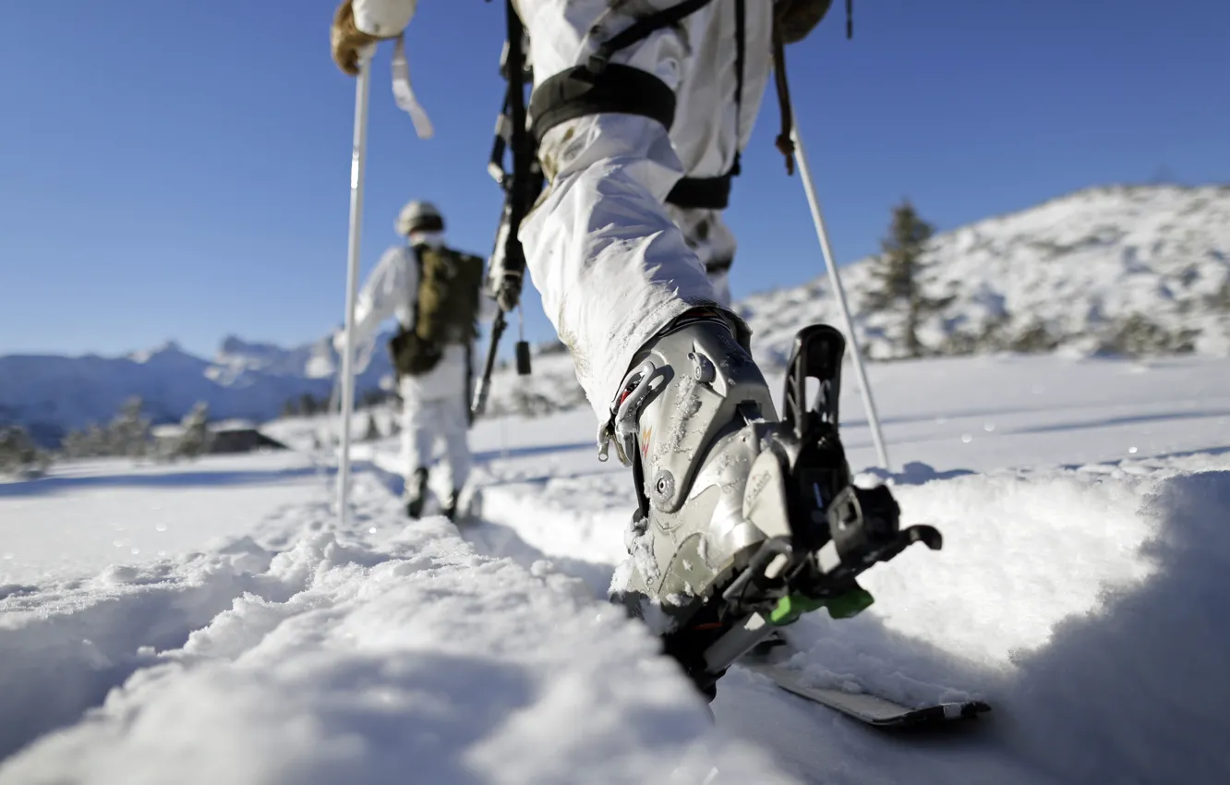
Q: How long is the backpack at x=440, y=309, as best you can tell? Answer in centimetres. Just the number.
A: 49.1
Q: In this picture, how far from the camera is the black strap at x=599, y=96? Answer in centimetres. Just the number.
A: 86.3
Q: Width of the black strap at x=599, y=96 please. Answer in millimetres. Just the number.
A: 46
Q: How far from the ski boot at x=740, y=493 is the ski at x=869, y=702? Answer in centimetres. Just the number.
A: 32.5
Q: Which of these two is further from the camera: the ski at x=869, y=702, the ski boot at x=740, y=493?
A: ski
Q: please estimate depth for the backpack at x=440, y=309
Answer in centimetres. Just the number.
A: 272.3
